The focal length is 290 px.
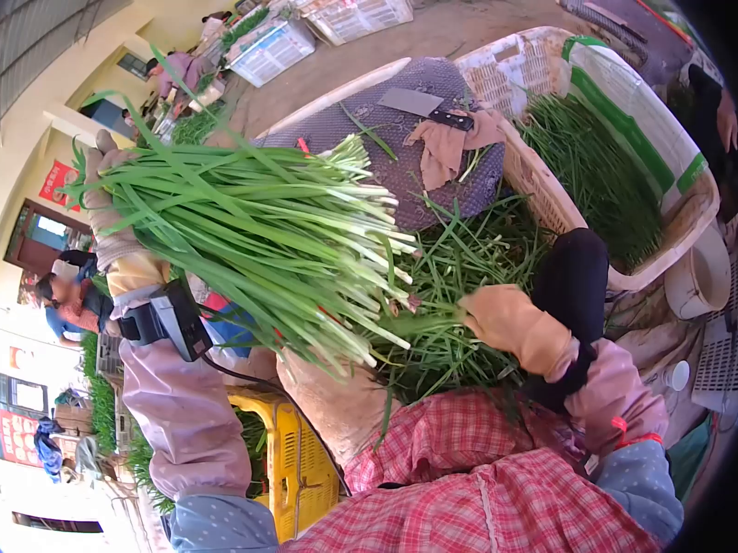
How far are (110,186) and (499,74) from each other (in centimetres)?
93.0

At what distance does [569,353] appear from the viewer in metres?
0.241

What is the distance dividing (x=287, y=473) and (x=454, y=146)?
791 millimetres

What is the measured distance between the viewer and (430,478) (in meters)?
0.286

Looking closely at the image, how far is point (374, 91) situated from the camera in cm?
62.9

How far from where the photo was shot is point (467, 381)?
440 millimetres

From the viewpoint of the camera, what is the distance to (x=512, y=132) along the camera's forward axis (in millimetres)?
459

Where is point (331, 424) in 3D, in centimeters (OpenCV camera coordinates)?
(-5.6, 24.8, 42.7)

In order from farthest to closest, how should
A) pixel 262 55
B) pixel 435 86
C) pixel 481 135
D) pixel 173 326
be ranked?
pixel 262 55
pixel 435 86
pixel 481 135
pixel 173 326

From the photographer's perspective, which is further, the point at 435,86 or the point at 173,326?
the point at 435,86

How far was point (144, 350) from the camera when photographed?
7.28 inches

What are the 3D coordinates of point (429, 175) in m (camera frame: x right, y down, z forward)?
(0.116, -0.186, 0.498)

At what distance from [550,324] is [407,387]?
0.333m

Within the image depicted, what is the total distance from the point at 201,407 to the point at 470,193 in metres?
0.497

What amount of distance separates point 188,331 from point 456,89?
0.684 m

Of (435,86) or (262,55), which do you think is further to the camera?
(262,55)

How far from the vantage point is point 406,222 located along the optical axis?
50.3 cm

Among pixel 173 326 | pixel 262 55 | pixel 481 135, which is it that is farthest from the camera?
pixel 262 55

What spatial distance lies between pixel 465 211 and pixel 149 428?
0.526m

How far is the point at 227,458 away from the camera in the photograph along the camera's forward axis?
0.621ft

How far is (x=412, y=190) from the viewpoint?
1.663 feet

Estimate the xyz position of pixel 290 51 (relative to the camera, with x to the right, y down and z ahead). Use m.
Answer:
(-0.529, -1.706, 1.580)
